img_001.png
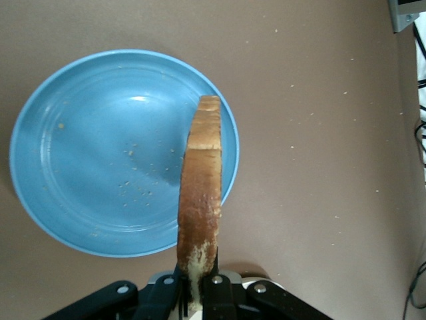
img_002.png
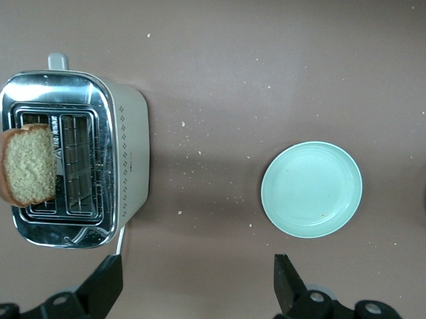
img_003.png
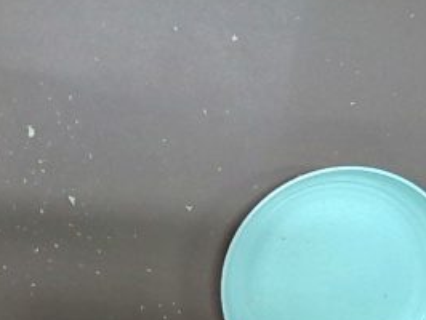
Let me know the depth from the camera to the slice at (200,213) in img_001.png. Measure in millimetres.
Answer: 112 mm.
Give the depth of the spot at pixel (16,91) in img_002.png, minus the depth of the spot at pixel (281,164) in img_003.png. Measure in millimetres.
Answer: -199 mm.
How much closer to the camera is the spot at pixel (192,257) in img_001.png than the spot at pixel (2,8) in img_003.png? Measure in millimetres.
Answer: 375 mm.
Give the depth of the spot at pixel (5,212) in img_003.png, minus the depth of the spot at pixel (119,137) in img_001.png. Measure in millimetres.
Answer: 266 mm.
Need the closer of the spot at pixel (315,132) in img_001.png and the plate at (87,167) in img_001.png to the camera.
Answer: The plate at (87,167) in img_001.png.
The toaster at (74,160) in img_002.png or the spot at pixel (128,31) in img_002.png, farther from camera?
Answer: The spot at pixel (128,31) in img_002.png.
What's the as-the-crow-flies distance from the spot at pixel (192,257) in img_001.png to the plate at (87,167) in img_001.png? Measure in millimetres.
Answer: 165 mm.
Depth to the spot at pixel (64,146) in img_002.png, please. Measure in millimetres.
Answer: 344 mm.
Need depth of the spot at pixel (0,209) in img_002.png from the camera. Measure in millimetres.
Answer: 558 mm.
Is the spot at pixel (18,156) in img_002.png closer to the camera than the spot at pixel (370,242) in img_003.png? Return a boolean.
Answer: True
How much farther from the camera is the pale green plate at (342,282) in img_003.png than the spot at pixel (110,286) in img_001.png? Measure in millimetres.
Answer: 428 mm.
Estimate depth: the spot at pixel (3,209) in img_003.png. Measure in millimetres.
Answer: 505 mm.
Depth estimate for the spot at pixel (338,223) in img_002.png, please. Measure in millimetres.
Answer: 530 mm.
